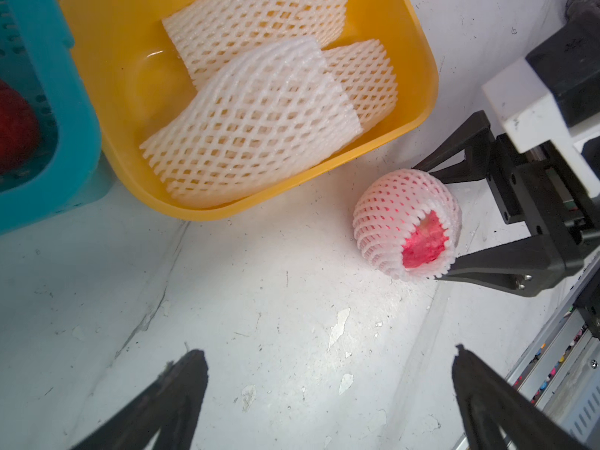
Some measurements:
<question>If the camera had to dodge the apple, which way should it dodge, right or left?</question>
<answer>Left.</answer>
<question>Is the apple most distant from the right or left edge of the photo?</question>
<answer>Left.</answer>
